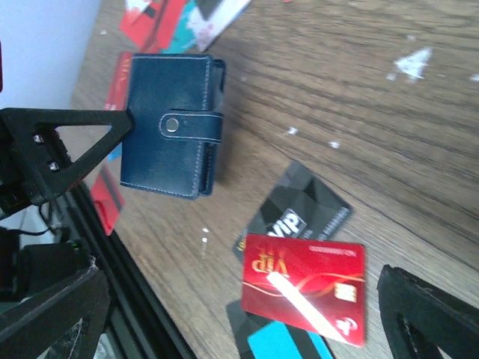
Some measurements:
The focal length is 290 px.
How wide does the hand have to open to take the red VIP card at pixel (304, 284) in cm? Digits only.
Answer: 5.3
closest to cam between the card holder and the red VIP card at pixel (304, 284)?
Answer: red VIP card
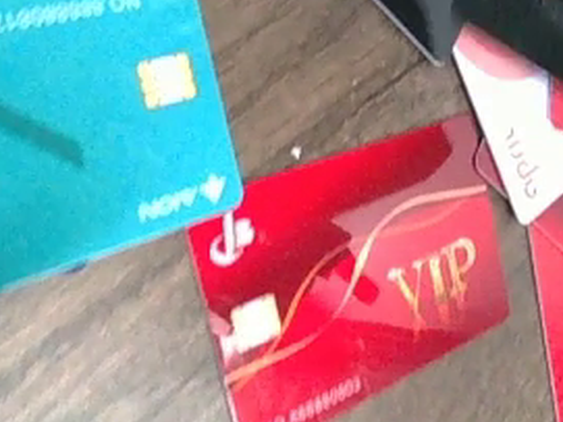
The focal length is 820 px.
How wide does the hand have to open to take the red credit card at pixel (350, 271) in cm? Digits only.
Answer: 5.3
